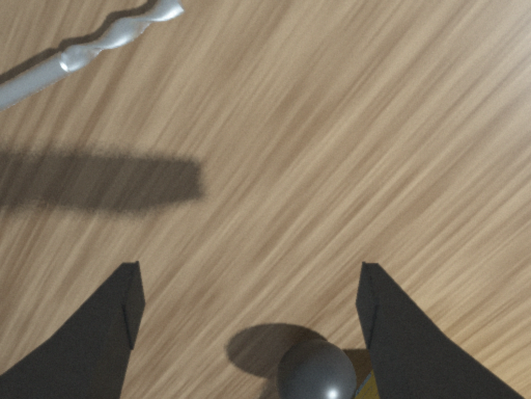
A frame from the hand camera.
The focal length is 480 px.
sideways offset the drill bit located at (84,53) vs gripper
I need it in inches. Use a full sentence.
The lateral offset of the drill bit located at (84,53) from the gripper fingertips is 2.5 inches left.
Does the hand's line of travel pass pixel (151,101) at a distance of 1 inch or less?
nope
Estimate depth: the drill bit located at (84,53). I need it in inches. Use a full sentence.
Judging by eye, the drill bit located at (84,53) is 7.2 inches from the camera.
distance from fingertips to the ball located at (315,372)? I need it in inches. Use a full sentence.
Distance from the claw tips to the ball located at (315,372) is estimated at 3.6 inches.
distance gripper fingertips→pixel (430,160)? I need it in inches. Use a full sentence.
Right now, pixel (430,160) is 3.8 inches from the gripper tips.
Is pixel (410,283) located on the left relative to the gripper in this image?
nope
